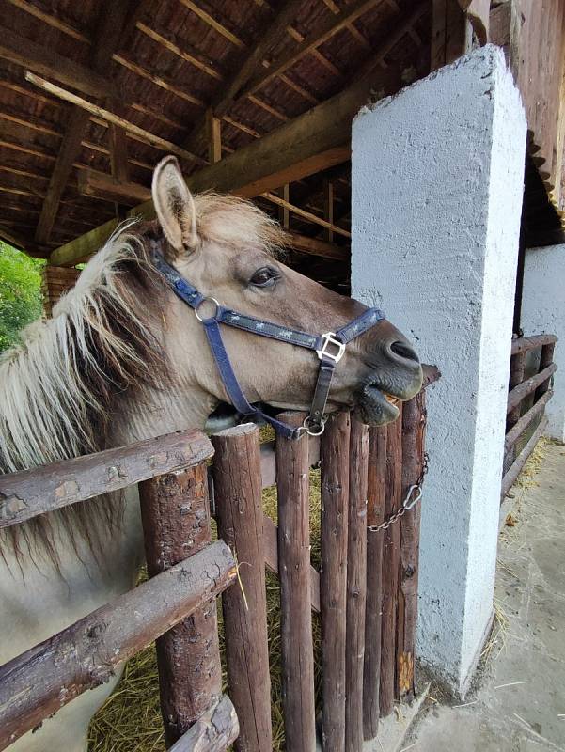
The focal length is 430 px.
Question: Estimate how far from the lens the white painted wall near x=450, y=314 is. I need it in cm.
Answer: 147.2 cm

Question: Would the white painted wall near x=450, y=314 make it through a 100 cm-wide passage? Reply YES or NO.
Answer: YES

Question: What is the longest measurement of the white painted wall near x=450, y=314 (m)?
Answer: 2.176 m

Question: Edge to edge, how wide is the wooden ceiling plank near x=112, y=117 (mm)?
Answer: 50 mm

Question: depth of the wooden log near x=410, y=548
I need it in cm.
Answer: 158.6 cm

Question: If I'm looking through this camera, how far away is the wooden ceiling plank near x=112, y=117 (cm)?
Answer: 254.1 cm

